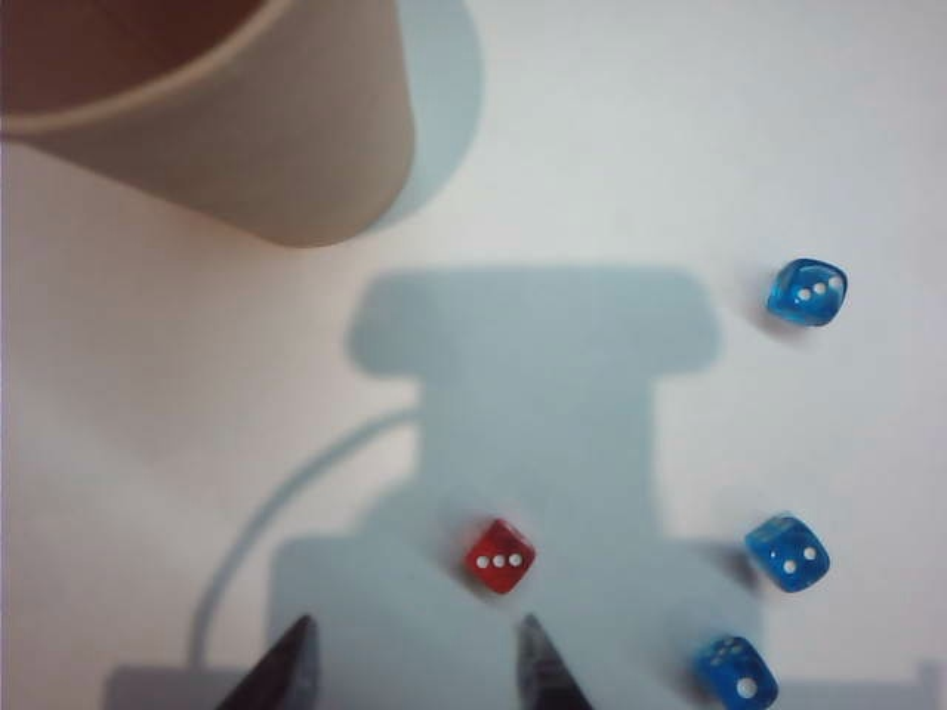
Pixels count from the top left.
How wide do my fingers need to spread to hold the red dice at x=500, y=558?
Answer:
1.2cm
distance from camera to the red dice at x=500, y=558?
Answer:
14.7cm
